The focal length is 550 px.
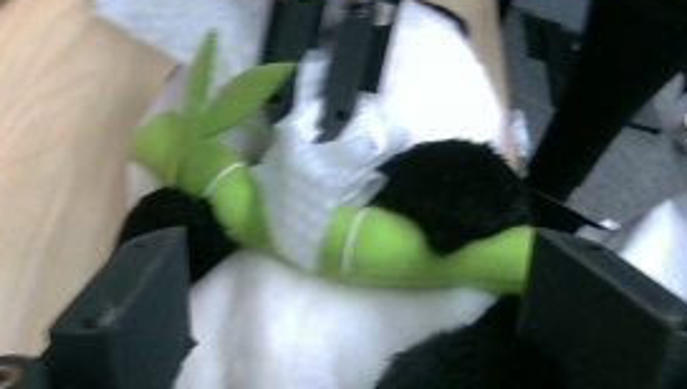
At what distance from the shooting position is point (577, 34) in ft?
5.061

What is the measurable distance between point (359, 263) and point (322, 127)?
4.0 centimetres

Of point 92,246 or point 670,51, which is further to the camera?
point 670,51

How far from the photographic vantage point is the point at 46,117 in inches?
10.01

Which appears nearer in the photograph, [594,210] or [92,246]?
[92,246]

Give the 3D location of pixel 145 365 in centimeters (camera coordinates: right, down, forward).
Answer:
(-2.9, 2.5, 7.6)

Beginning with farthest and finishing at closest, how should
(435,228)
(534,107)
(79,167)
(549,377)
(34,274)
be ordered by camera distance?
(534,107) → (79,167) → (34,274) → (435,228) → (549,377)

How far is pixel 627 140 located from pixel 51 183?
1376 millimetres

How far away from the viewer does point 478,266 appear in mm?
126

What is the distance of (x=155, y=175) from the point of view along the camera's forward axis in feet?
0.510

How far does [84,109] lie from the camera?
0.860ft

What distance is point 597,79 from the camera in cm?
47.8

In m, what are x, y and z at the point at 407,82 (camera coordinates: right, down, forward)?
(0.018, -0.032, 0.160)

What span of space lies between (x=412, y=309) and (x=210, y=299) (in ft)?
0.169

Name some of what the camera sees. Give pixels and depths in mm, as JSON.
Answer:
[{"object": "green bamboo stalk", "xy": [380, 243], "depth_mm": 129}]

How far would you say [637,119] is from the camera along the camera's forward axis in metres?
1.388

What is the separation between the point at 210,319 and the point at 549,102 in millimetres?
1353

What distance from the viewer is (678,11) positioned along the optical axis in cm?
39.2
